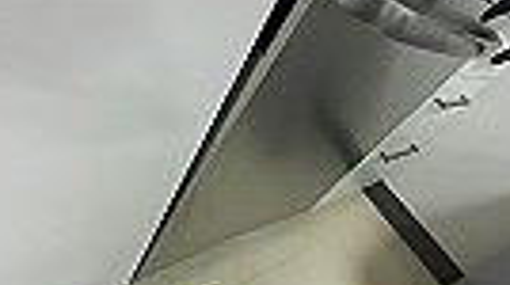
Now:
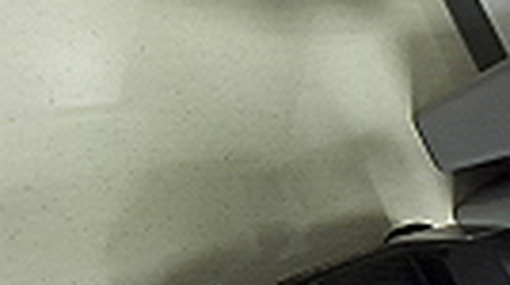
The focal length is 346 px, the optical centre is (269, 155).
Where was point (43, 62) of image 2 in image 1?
out of view
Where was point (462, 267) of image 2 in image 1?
out of view
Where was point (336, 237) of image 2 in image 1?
out of view
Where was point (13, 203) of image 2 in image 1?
out of view
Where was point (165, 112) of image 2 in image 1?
out of view
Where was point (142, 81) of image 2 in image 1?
out of view
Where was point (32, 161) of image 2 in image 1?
out of view
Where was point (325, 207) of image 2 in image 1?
out of view
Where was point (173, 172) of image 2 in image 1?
out of view
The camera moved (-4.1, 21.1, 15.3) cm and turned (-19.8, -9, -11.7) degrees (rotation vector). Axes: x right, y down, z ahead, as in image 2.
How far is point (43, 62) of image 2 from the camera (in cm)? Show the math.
In image 1: out of view, so can't triangulate
Estimated depth ≈ 60.7 cm
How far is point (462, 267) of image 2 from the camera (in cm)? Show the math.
In image 1: out of view, so can't triangulate
Estimated depth ≈ 49.8 cm
